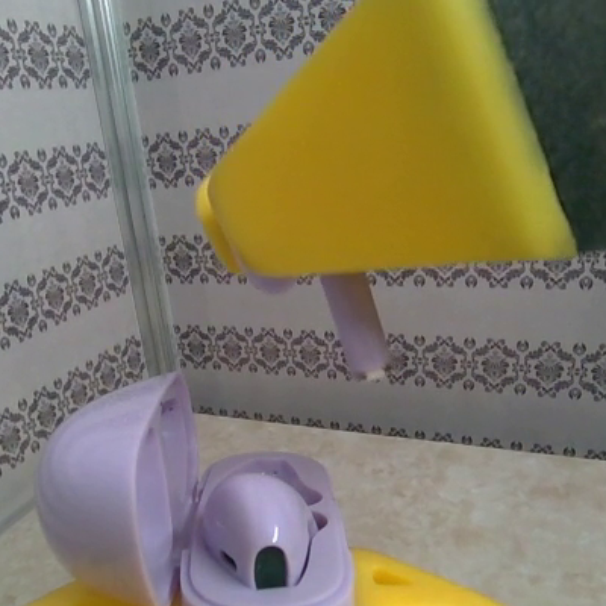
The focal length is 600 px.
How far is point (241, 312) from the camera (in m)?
0.83
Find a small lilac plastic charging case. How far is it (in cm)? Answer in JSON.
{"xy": [129, 515], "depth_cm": 5.9}
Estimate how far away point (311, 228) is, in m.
0.07
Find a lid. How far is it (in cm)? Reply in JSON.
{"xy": [118, 467], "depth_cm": 6.2}
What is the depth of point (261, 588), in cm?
6.3
